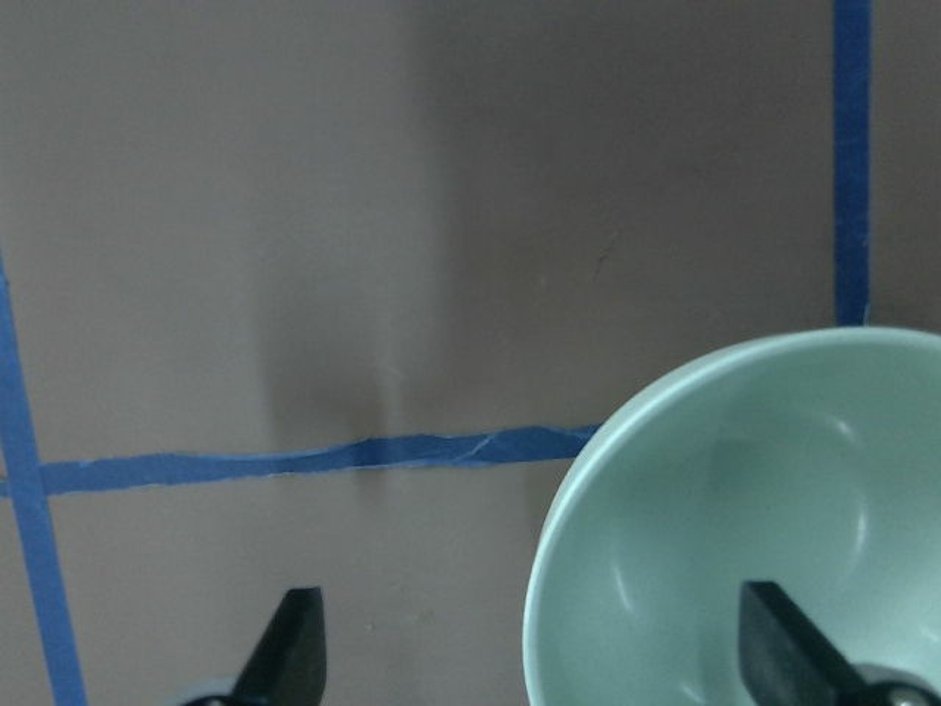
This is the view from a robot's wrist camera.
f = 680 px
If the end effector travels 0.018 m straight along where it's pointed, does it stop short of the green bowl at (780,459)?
yes

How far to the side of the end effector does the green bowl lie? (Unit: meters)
My estimate is 0.071 m right.

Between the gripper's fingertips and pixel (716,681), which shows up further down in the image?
In the image, pixel (716,681) appears further down.

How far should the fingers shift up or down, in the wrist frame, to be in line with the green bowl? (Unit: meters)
0.026 m up relative to the gripper axis.

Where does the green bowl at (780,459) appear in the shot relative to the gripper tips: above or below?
In the shot, the green bowl at (780,459) is above the gripper tips.

